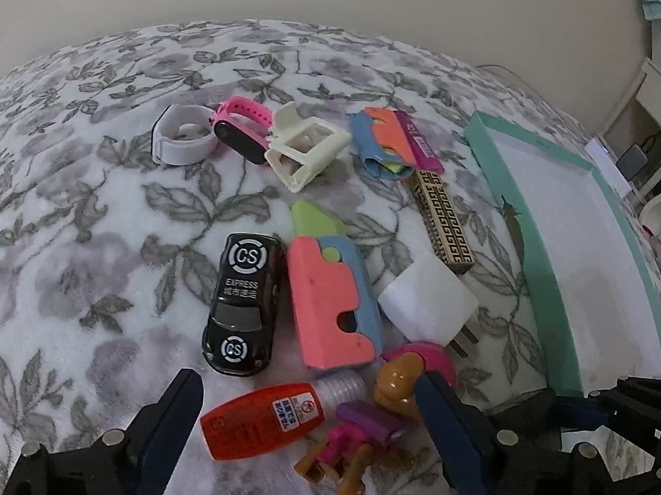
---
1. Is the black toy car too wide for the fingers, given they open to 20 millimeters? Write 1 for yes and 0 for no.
1
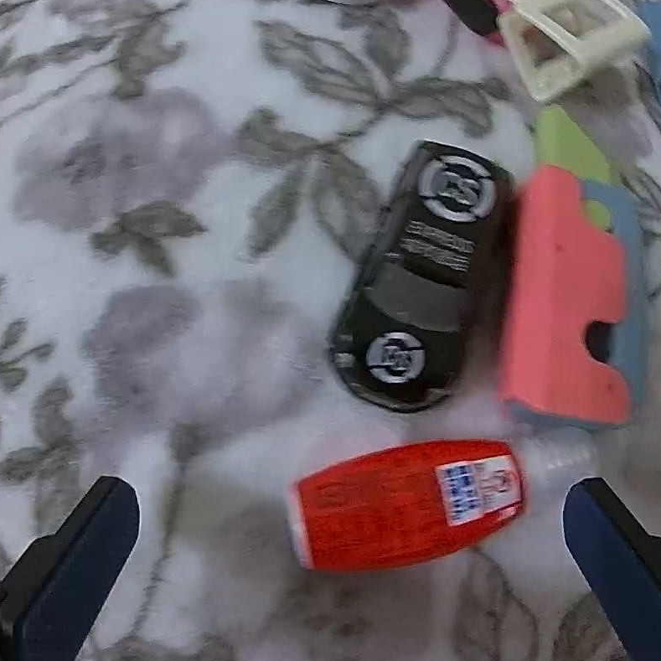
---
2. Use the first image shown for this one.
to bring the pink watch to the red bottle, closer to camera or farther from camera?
closer
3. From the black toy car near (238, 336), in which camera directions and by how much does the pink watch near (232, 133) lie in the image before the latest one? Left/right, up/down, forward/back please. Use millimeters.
left by 19, up by 126, forward by 50
